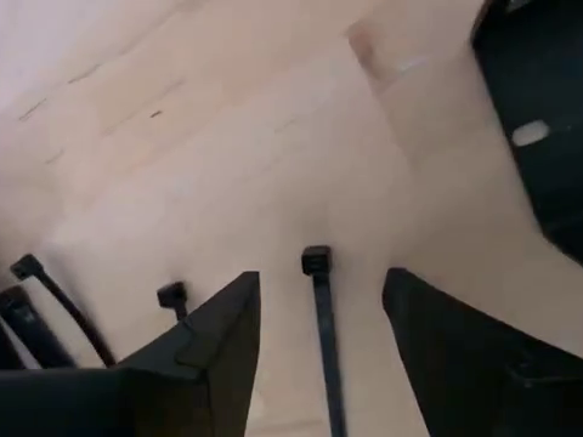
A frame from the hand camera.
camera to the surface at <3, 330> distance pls About 0.14m.
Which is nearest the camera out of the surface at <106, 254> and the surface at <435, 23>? The surface at <435, 23>.
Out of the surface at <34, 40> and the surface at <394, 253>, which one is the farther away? The surface at <34, 40>.
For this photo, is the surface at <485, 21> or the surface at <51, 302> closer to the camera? The surface at <485, 21>.
